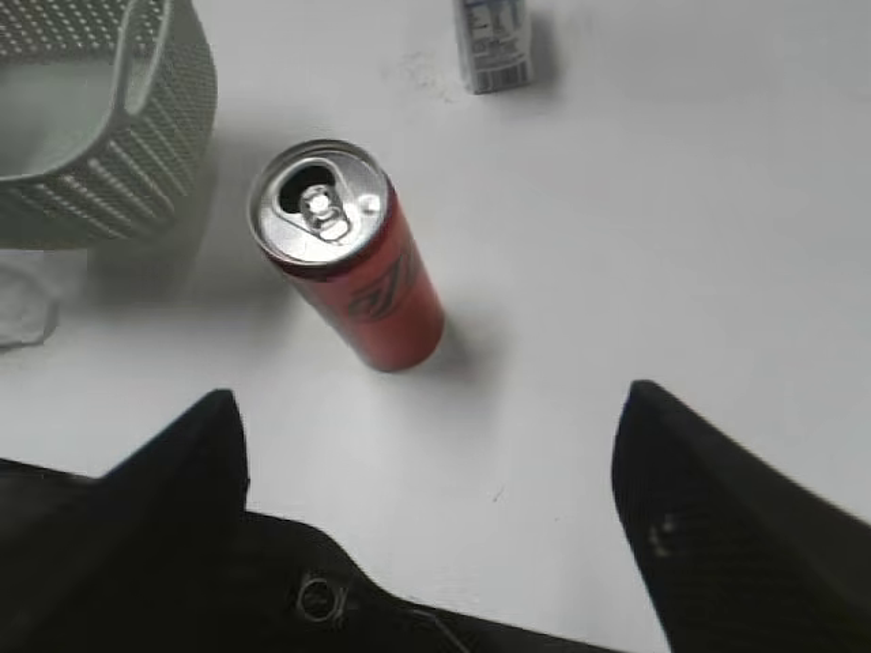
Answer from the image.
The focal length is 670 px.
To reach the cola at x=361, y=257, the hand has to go left.
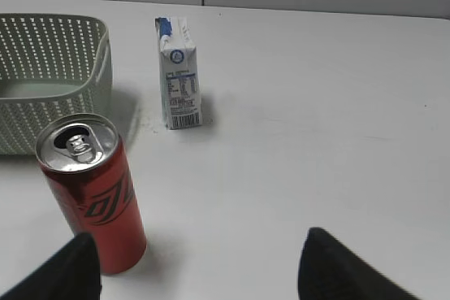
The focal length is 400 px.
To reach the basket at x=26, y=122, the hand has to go left.
